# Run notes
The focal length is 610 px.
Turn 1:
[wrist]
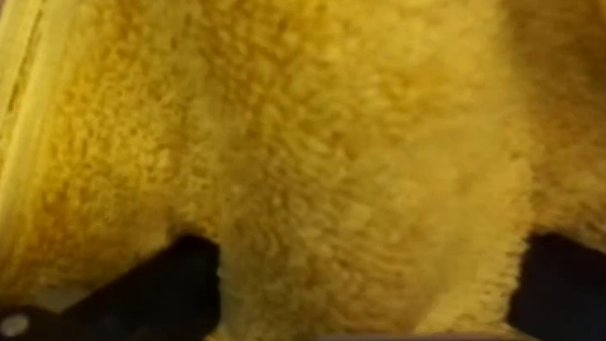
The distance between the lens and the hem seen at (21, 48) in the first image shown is 10.6 cm.
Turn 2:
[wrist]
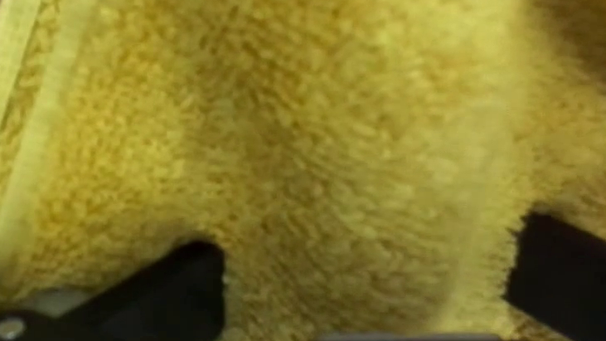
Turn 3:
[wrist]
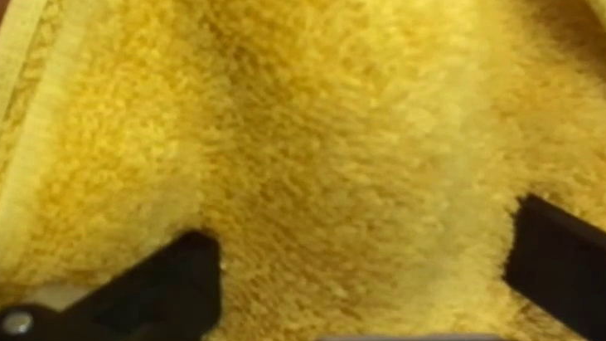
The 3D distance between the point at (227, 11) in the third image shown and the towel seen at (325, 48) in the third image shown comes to 2.1 cm.
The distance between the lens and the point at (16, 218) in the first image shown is 11.3 cm.
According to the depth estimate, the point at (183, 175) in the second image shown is 12.2 cm from the camera.
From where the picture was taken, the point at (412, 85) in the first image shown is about 11.3 cm away.
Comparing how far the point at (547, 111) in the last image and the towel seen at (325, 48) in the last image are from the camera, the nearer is the towel seen at (325, 48) in the last image.
